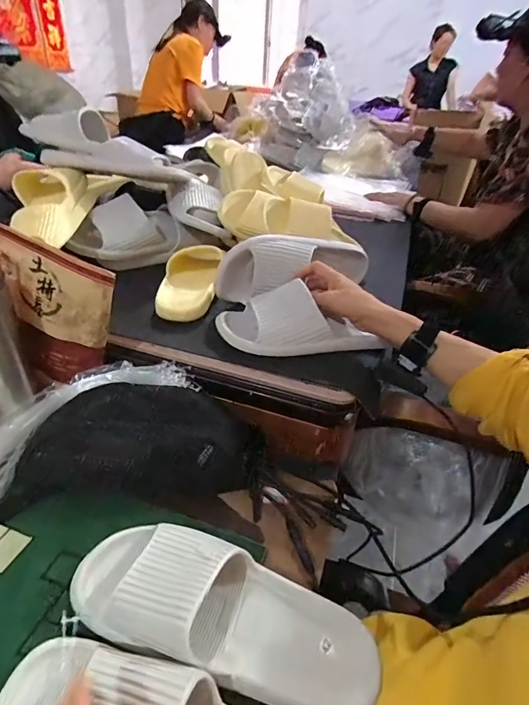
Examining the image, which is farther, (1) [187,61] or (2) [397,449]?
(1) [187,61]

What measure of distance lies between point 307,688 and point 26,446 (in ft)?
1.328

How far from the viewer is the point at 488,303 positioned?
1.226 meters

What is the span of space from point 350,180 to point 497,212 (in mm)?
578

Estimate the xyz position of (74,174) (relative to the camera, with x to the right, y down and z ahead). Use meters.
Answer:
(-0.340, -0.318, 0.705)

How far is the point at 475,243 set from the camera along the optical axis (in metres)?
1.118

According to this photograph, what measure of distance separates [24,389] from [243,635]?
39.8 centimetres

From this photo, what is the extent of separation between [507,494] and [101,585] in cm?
61.0

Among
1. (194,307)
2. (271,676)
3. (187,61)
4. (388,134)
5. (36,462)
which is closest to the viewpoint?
(271,676)

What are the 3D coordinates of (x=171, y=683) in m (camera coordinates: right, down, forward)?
(-0.067, 0.237, 0.282)

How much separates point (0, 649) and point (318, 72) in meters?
2.074

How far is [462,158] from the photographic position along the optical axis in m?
1.644

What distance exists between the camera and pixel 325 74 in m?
1.718

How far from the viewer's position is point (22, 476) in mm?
468

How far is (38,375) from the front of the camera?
20.71 inches

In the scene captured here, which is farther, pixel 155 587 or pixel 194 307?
pixel 194 307

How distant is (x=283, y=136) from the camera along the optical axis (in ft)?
5.225

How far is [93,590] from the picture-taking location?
0.360 meters

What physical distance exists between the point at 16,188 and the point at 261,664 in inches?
30.51

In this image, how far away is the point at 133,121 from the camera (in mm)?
2015

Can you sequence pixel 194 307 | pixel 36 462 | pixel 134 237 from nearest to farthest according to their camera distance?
pixel 36 462 < pixel 194 307 < pixel 134 237

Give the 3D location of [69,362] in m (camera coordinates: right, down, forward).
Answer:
(-0.265, 0.013, 0.536)

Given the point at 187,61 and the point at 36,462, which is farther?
the point at 187,61
